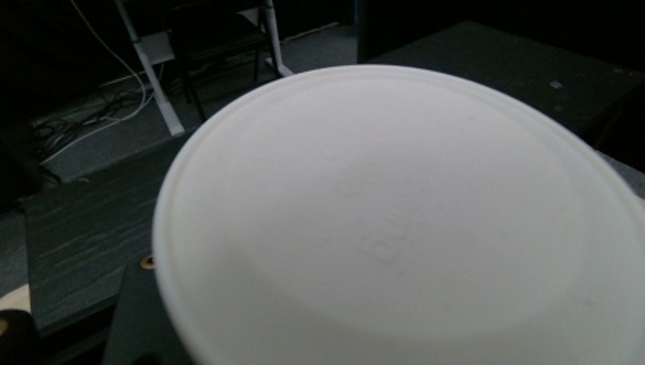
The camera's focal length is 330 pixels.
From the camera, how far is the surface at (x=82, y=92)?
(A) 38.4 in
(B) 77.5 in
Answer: B
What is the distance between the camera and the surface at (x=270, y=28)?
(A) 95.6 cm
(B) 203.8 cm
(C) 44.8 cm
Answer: B
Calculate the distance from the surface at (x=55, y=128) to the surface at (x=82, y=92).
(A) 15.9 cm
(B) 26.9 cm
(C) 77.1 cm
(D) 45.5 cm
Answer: B
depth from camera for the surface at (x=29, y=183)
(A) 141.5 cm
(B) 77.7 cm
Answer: A
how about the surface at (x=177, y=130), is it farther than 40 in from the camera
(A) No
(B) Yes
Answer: B
